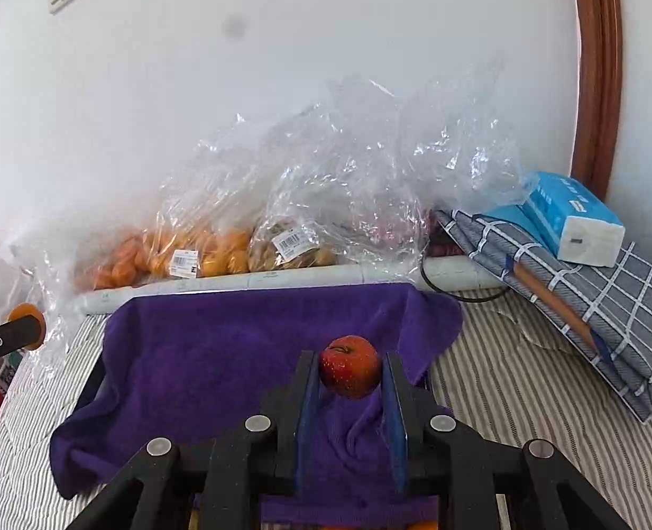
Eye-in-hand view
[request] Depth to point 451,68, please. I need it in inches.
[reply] Estimated at 14.2 inches.
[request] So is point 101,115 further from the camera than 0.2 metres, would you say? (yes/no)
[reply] Yes
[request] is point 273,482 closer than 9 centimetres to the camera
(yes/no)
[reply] Yes
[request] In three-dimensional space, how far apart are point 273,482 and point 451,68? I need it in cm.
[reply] Roughly 47.4 centimetres in a straight line.
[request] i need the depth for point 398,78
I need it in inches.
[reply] 14.8 inches or so.
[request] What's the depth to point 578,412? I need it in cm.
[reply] Roughly 18.9 centimetres from the viewpoint.
